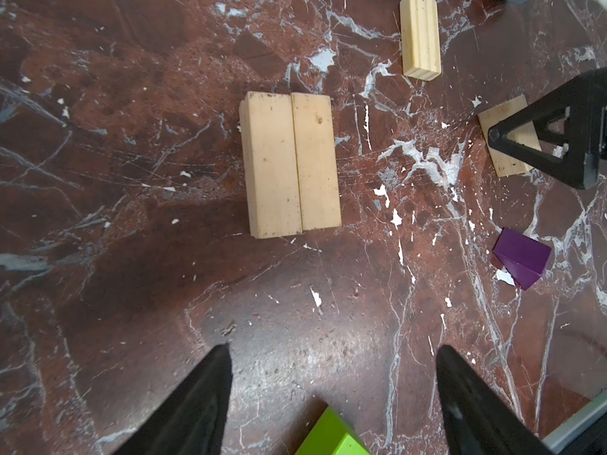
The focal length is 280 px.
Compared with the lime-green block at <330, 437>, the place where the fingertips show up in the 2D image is higher.
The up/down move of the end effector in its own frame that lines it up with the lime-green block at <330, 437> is 10 cm down.
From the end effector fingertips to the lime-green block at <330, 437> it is 11 cm.
